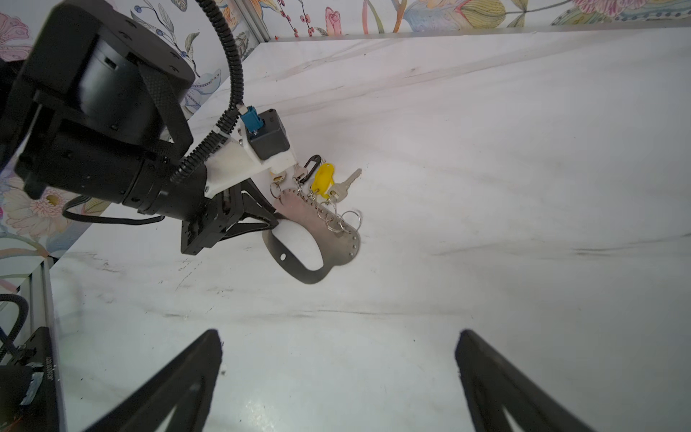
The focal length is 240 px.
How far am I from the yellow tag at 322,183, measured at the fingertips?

23.9 centimeters

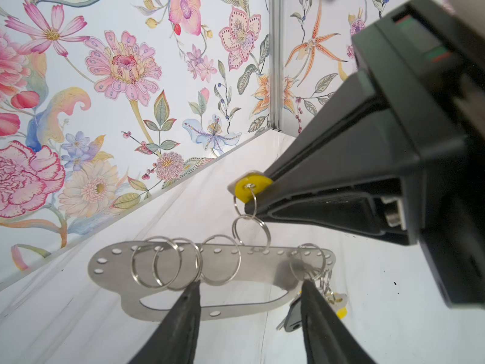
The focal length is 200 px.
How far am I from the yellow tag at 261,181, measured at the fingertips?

5.0 centimeters

